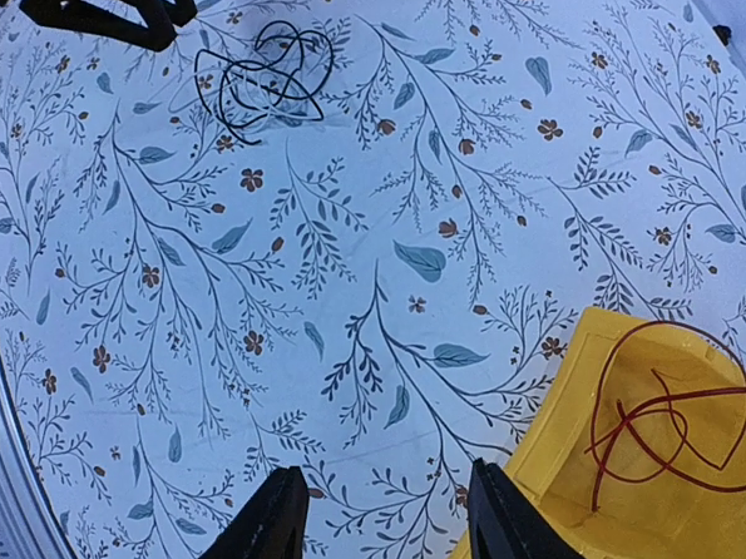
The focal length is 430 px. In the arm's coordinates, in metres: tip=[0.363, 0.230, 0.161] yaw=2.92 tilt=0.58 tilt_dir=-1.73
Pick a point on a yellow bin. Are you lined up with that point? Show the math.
Yellow bin: at (662, 523)
Going straight down, the gripper lands at: (393, 392)
Gap right in the picture: about 0.186 m
Gap up in the picture: about -0.111 m
Picture right, in the arm's axes = (cos(yaw), sin(yaw)) = (cos(2.92), sin(2.92)) = (-0.976, 0.220)
Picture up, in the arm's axes = (-sin(yaw), cos(yaw)) = (-0.220, -0.976)
Move = gap right * picture right + gap up * picture up = 0.186 * (-0.976, 0.220) + (-0.111) * (-0.220, -0.976) = (-0.157, 0.149) m
Goal = tip + move = (0.363, 0.230) + (-0.157, 0.149) = (0.206, 0.379) m
Length of the move = sqrt((-0.157)^2 + 0.149^2) = 0.216 m
Lined up (within 0.02 m)? 0.216 >= 0.02, so no
